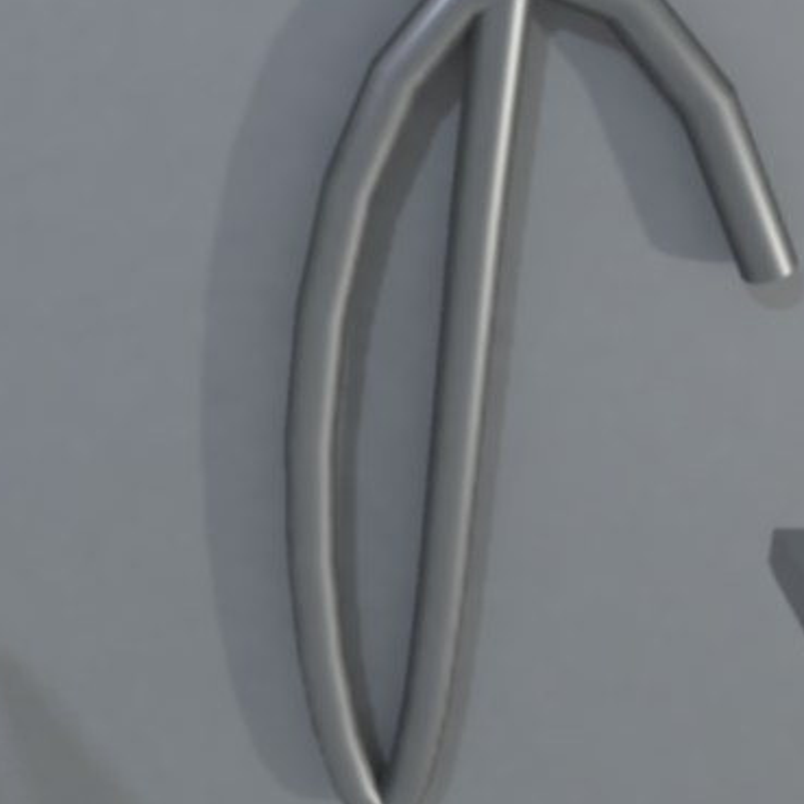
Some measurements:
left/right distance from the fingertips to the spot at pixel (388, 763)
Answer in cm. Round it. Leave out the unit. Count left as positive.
-2

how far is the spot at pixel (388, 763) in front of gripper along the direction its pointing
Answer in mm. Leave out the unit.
37

